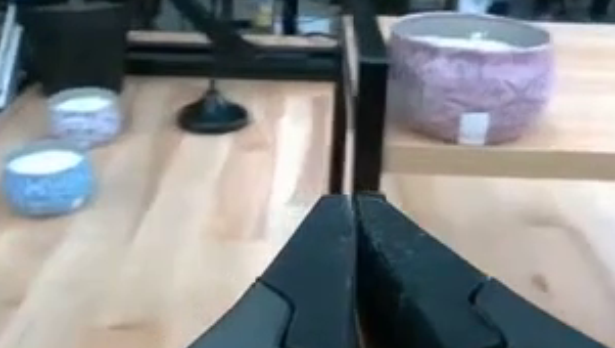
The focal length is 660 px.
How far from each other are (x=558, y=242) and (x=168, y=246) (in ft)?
0.862

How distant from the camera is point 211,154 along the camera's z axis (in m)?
0.565

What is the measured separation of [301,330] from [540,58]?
18.9 cm

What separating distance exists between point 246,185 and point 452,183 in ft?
0.534

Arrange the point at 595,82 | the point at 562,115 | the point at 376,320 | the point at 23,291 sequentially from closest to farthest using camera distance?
the point at 376,320 < the point at 562,115 < the point at 595,82 < the point at 23,291

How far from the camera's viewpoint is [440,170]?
0.242 metres

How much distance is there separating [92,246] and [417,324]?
39.5 cm

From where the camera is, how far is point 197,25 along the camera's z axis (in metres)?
0.717

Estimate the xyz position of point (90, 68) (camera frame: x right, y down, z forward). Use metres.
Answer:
(-0.215, -0.105, 0.652)

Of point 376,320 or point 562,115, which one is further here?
point 562,115

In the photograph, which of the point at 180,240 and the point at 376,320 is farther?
the point at 180,240

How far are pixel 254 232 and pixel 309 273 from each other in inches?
15.10

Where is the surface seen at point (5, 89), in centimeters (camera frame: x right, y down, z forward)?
(-30.1, -8.5, 65.3)

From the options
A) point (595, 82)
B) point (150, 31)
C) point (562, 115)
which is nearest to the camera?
point (562, 115)

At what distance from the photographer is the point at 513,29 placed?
0.850 ft

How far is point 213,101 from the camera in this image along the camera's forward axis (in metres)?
0.613

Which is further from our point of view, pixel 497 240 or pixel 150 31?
pixel 150 31

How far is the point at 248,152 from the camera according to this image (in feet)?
1.875

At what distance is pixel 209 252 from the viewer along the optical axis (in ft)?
1.434

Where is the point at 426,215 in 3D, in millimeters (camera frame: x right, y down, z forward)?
(85, 29, 485)

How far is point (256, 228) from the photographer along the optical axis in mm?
464

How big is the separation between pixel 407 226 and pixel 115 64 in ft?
2.058

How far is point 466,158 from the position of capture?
0.784ft
